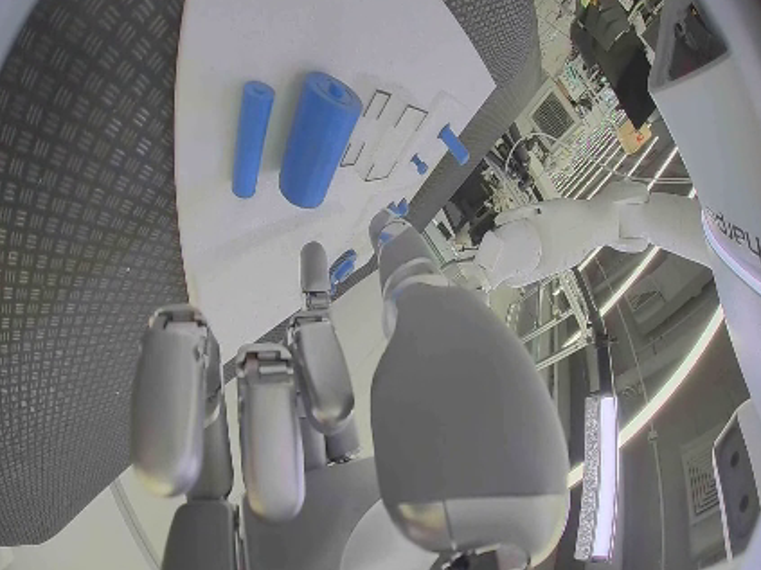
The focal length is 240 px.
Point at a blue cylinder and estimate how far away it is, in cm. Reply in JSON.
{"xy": [328, 110], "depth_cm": 9.8}
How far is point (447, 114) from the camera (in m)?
0.239
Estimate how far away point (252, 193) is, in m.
0.120
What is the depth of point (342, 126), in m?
0.106
